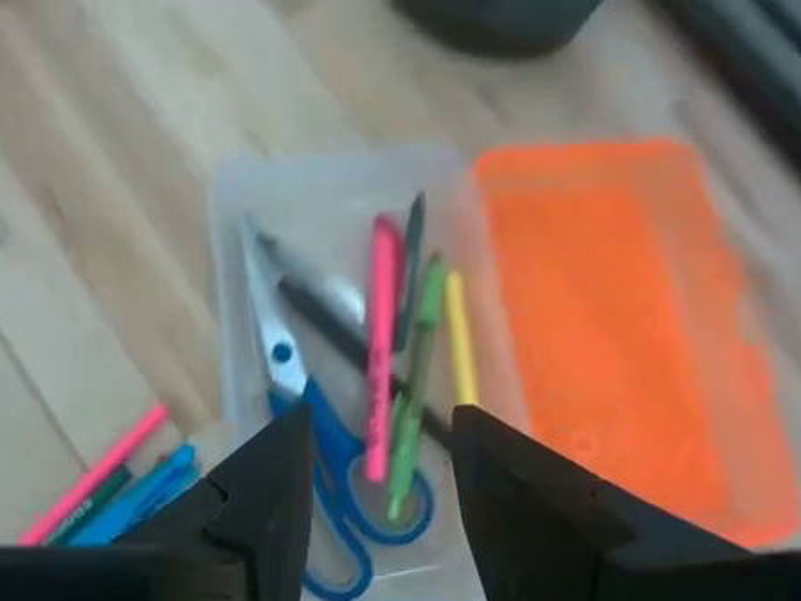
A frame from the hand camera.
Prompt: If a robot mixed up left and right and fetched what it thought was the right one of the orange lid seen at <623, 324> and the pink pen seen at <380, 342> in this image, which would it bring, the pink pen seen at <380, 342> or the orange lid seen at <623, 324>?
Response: the pink pen

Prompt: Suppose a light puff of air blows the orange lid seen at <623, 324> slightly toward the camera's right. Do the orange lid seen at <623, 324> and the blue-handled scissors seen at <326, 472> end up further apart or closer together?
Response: further apart

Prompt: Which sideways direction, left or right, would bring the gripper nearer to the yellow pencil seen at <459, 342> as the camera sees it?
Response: right

